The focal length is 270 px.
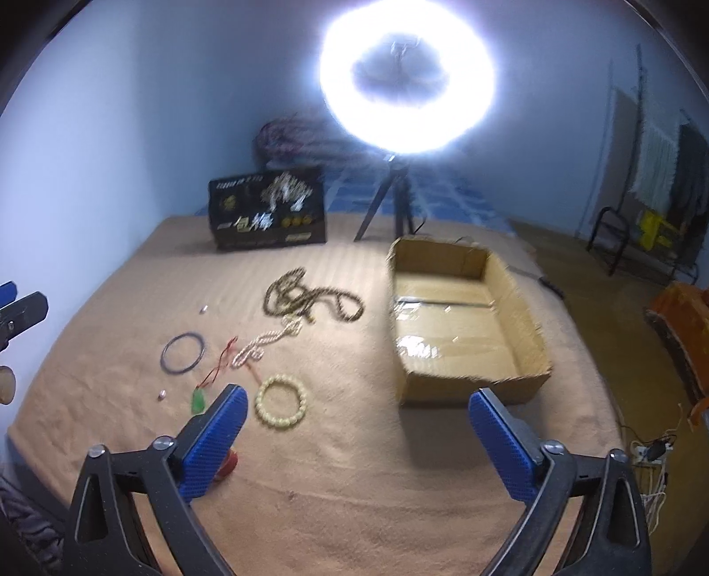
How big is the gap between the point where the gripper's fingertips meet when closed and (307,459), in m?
0.15

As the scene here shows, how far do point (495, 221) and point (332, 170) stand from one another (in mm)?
717

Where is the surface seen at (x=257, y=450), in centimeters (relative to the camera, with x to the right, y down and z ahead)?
(-9.6, 13.9, 22.6)

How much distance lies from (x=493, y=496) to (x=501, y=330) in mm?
228

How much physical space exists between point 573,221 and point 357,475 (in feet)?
7.40

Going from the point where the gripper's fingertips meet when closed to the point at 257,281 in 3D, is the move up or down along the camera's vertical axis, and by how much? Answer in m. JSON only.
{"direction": "up", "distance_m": 0.080}

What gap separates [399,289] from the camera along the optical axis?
16.13 inches

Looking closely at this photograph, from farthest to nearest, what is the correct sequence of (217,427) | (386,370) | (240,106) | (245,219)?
(240,106) → (245,219) → (386,370) → (217,427)

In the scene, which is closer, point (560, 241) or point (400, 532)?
point (400, 532)

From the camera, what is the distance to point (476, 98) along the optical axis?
0.971 feet

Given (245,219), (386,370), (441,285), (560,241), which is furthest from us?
(560,241)

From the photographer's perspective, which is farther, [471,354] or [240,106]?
[240,106]

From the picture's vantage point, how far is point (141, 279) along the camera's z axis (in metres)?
0.43

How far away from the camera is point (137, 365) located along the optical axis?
0.28m

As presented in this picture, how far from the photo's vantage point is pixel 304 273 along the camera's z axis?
43.4cm

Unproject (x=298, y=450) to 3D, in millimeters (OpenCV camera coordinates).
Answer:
(-55, 136, 230)

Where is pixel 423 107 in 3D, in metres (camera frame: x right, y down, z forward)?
(0.106, -0.319, 0.340)

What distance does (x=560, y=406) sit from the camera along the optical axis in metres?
0.25

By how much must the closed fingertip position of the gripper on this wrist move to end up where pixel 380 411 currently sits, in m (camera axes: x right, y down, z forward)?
(0.023, 0.071, 0.136)

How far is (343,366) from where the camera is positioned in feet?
1.01

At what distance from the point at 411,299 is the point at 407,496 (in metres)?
0.27

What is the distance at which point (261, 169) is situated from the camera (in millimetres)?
1144

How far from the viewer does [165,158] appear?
1.855 ft

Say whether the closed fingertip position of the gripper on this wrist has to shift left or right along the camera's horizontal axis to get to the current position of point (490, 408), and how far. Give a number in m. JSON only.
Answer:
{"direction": "right", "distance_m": 0.049}

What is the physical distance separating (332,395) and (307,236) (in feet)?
1.12

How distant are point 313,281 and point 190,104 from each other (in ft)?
2.58

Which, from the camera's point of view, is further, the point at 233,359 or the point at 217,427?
the point at 233,359
